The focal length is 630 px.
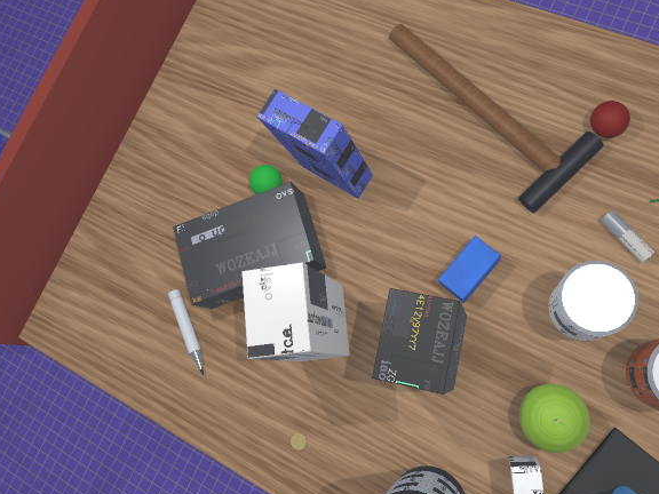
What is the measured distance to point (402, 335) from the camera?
1.944 feet

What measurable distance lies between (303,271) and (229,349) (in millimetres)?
239

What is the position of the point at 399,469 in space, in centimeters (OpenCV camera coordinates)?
(8.1, 25.7, 72.9)

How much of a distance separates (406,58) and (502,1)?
14.1 centimetres

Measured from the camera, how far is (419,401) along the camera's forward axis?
0.738 meters

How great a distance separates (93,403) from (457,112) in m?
1.492

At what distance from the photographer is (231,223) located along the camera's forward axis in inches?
30.55

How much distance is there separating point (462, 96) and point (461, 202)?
0.432ft

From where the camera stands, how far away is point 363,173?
768 mm

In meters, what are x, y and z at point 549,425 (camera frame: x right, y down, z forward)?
(0.224, 0.182, 0.639)

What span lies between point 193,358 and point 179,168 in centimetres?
26.4

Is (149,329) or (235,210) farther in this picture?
(149,329)

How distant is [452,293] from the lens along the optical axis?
0.738 metres

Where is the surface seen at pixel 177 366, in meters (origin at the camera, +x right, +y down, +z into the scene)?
(-0.197, 0.155, 0.822)

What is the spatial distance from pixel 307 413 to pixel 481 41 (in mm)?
517

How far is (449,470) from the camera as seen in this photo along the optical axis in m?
0.716

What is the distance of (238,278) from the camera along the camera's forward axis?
0.760m

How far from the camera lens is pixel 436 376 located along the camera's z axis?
57.8 cm

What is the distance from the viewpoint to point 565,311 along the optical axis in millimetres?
614
